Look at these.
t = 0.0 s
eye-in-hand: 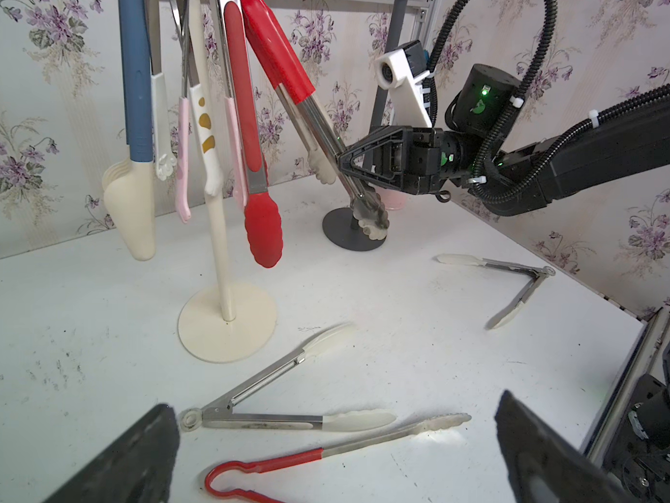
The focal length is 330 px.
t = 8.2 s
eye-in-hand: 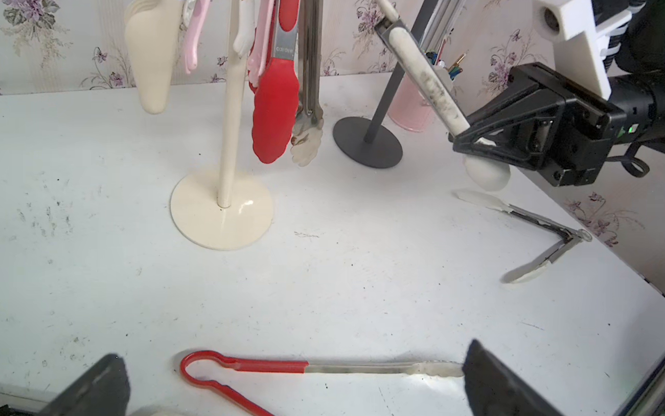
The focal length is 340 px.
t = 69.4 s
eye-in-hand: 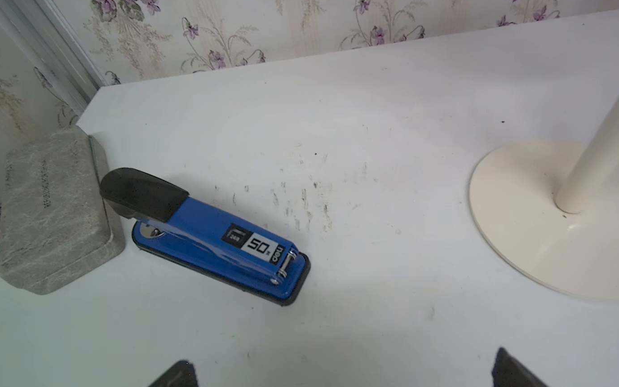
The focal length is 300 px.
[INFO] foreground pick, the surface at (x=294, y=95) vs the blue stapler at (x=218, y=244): the blue stapler at (x=218, y=244)
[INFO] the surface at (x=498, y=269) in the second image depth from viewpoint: 21.9 inches
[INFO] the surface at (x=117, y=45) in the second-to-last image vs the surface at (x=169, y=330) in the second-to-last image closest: the surface at (x=169, y=330) in the second-to-last image
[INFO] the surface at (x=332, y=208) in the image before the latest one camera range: 20.8 inches
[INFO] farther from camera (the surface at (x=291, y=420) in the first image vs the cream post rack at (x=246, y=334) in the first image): the cream post rack at (x=246, y=334) in the first image
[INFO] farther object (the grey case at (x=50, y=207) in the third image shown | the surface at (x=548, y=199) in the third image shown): the grey case at (x=50, y=207) in the third image shown
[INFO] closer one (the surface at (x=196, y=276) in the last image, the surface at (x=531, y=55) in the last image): the surface at (x=196, y=276) in the last image
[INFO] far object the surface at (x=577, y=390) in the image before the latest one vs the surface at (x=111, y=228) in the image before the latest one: the surface at (x=577, y=390) in the image before the latest one
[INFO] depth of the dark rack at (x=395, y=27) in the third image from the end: 18.4 inches
